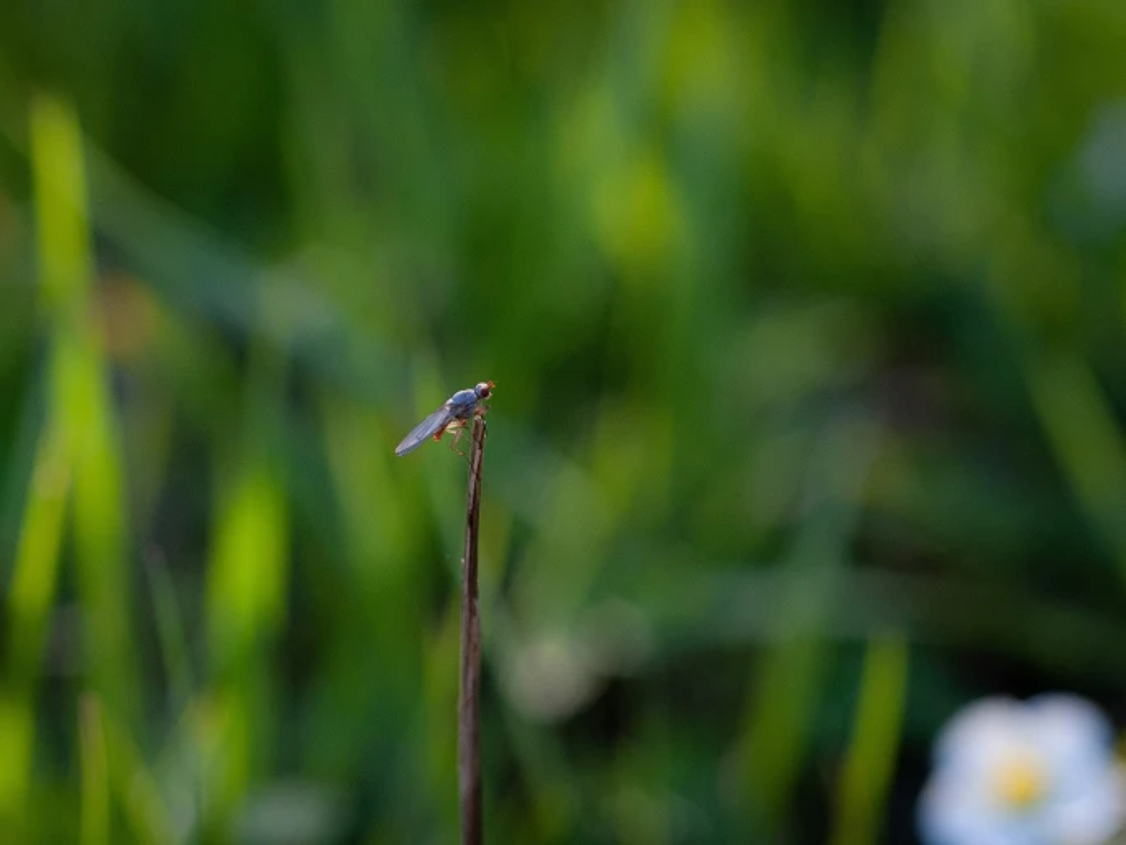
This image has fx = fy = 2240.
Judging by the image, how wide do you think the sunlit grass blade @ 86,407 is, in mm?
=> Around 5 millimeters
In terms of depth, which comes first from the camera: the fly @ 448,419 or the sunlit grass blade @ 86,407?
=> The fly
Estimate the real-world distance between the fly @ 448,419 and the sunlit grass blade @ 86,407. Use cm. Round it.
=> Around 5 centimeters
